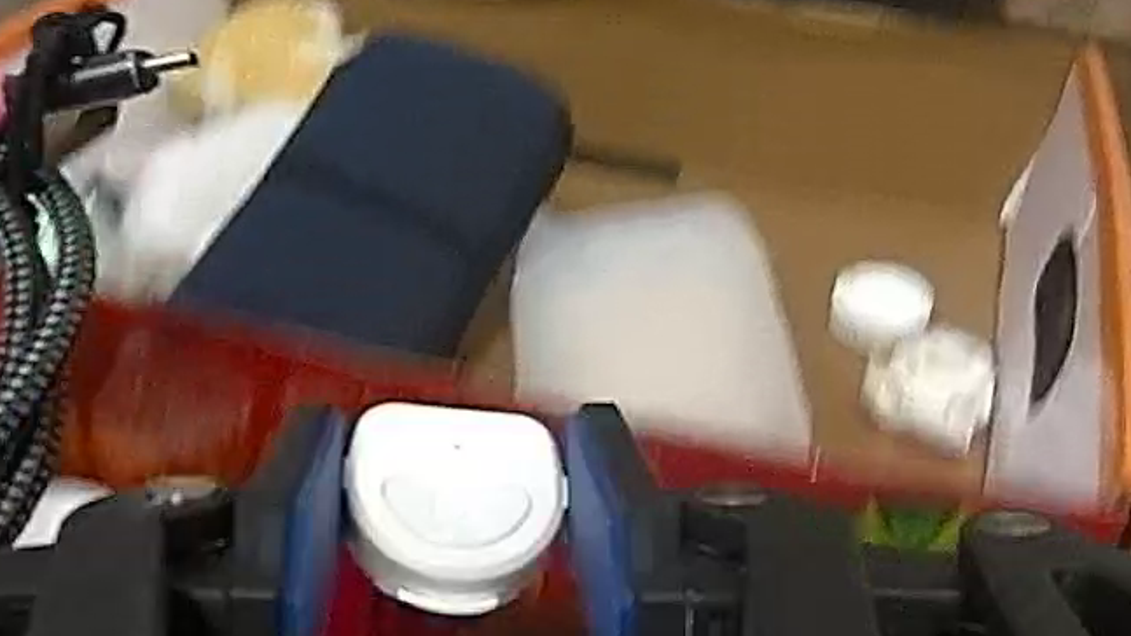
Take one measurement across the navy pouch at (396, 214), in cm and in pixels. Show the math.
True span ≈ 7.0 cm
Edge pixels: (279, 148), (500, 272)
Apparent span = √((500 − 279)² + (272 − 148)²) = 253 px
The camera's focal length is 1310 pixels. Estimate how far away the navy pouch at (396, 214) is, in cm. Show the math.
Distance = focal length × true span ÷ apparent span = 1310 × 7.0 ÷ 253 = 36.2 cm
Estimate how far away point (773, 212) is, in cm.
43.7
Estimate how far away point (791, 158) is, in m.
0.442
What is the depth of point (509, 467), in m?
0.117
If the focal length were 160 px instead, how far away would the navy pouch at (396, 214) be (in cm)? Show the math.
Distance = focal length × true span ÷ apparent span = 160 × 7.0 ÷ 253 = 4.4 cm
